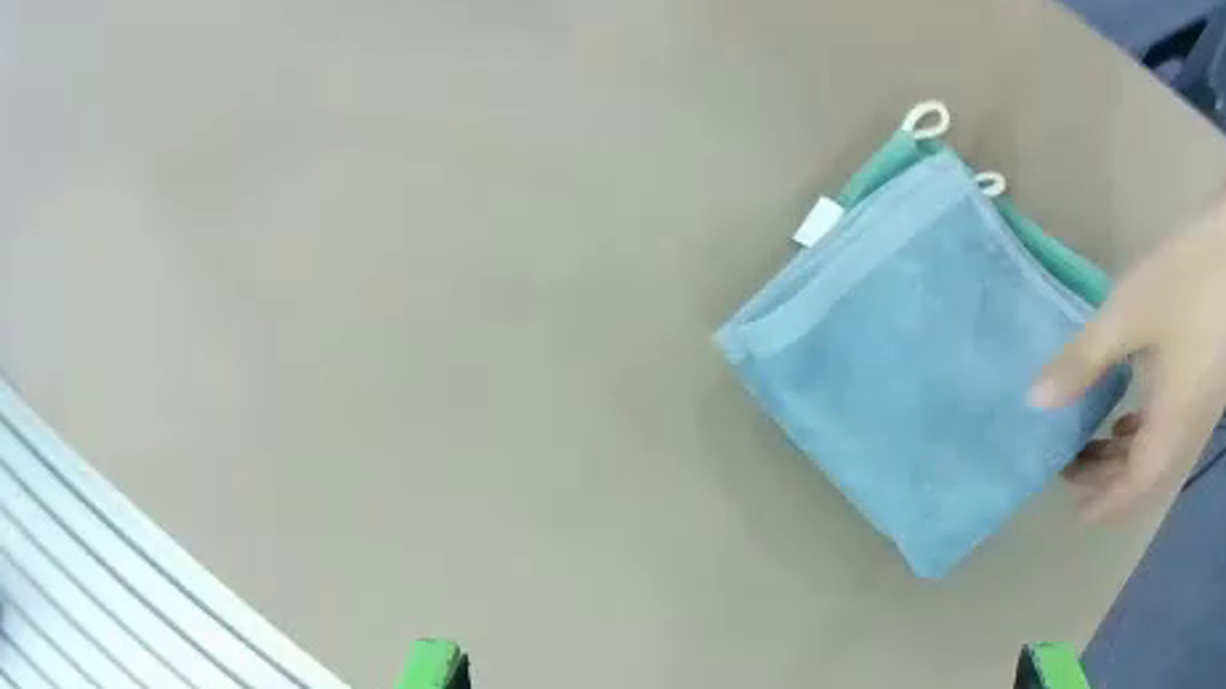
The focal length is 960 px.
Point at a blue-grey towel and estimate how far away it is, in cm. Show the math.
Location: (894, 349)
Edge pixels: (823, 240), (1042, 486)
Span in the image = sqrt((1042 - 823)^2 + (486 - 240)^2) = 329 px
True span ≈ 17.5 cm
Depth = focal length * true span / span in the image = 960 * 17.5 / 329 = 51.1 cm
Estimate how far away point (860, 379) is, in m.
0.498
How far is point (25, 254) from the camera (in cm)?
49.5
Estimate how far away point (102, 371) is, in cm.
49.6
